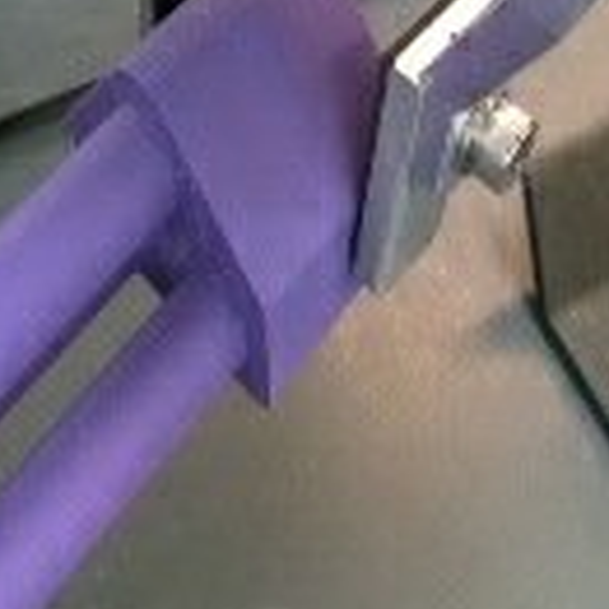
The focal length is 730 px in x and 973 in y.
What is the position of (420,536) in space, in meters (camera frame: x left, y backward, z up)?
(-0.035, -0.230, -0.054)

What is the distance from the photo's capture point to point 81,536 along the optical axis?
0.116m

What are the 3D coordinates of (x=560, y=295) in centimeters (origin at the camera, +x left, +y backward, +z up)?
(-8.7, -25.8, 0.3)

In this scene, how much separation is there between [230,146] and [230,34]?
14mm

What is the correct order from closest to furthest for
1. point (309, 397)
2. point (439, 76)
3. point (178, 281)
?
point (439, 76) < point (178, 281) < point (309, 397)

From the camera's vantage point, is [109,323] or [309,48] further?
[109,323]

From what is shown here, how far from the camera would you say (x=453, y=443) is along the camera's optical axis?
0.800 ft

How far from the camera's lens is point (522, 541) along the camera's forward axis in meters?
0.232

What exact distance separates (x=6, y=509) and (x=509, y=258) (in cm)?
21.0

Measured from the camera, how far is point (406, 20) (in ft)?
1.082

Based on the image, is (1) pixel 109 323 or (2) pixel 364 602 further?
(1) pixel 109 323

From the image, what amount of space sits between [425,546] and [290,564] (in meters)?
0.042

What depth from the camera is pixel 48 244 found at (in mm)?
109

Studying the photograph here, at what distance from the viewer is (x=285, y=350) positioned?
13.6cm

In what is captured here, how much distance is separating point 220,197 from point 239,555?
12.5cm

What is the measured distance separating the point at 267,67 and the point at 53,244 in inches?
1.71

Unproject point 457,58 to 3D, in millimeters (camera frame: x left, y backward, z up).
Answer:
(-23, -112, 28)

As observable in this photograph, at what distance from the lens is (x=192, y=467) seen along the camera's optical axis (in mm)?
234

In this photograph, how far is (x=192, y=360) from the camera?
12.8cm

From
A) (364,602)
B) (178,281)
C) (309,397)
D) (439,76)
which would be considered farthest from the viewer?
(309,397)

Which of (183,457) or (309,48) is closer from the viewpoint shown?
(309,48)

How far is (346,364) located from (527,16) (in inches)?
6.13

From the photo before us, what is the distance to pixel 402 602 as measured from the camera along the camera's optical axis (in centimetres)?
22.1
